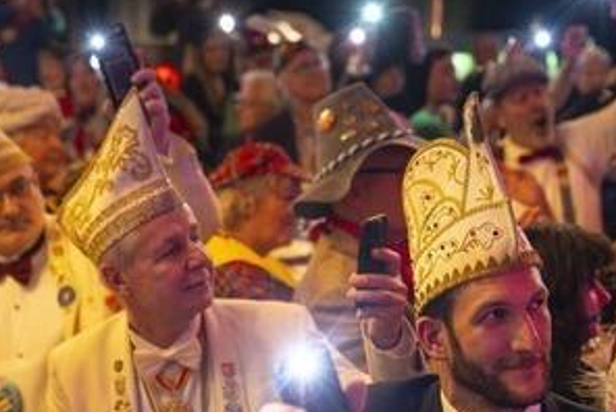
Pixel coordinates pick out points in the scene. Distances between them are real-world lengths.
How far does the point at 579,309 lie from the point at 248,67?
8.05 m

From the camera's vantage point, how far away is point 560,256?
3.20 meters

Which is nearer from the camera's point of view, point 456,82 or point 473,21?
point 456,82

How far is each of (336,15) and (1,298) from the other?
1377 cm

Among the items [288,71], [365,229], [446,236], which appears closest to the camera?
[365,229]

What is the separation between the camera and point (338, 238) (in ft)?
12.9

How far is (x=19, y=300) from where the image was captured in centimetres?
425

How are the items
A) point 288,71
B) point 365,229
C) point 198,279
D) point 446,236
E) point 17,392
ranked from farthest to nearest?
point 288,71
point 17,392
point 198,279
point 446,236
point 365,229

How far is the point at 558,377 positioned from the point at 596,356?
8.0 inches

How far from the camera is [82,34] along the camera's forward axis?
1434 centimetres

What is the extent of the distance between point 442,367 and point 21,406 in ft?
6.52

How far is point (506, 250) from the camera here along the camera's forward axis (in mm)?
2328

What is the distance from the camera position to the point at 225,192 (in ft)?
16.1

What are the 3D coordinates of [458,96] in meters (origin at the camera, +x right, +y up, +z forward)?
(1.04, 0.75, 8.62)

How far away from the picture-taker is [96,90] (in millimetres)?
9179

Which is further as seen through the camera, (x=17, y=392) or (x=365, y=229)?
(x=17, y=392)

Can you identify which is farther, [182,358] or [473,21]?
[473,21]

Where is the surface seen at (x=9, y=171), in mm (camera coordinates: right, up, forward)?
(-988, 113, 4192)

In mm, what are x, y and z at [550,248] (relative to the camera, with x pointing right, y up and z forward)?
(626, -110, 3207)

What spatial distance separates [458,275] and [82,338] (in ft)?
4.39

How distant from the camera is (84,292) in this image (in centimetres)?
423

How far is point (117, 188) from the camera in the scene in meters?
3.28

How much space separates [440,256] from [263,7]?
50.1ft
